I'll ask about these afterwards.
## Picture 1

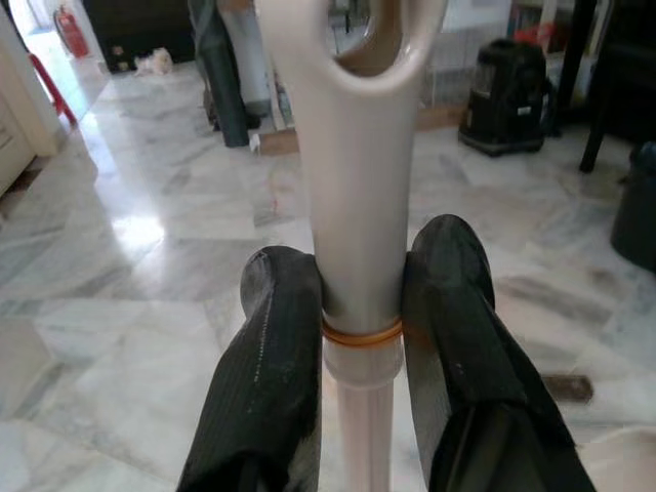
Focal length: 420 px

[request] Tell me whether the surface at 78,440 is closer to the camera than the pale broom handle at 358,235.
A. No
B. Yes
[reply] A.
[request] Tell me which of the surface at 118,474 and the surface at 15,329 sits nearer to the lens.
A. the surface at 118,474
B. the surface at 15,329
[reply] A.
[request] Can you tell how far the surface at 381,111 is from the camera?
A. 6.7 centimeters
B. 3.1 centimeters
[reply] A.
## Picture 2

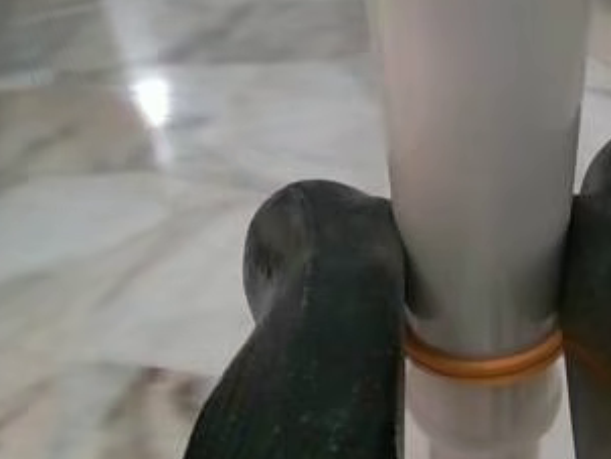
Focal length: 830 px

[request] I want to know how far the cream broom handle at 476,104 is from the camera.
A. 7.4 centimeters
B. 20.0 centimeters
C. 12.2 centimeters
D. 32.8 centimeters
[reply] A.
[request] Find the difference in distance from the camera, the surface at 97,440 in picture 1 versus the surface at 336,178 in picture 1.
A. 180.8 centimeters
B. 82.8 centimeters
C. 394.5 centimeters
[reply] B.
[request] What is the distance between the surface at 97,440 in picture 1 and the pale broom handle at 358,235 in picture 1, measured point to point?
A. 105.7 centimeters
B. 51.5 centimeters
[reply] A.
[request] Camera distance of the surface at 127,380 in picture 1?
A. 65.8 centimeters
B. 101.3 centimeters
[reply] B.
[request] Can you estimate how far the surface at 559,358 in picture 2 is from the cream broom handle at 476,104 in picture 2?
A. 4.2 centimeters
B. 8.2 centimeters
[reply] A.
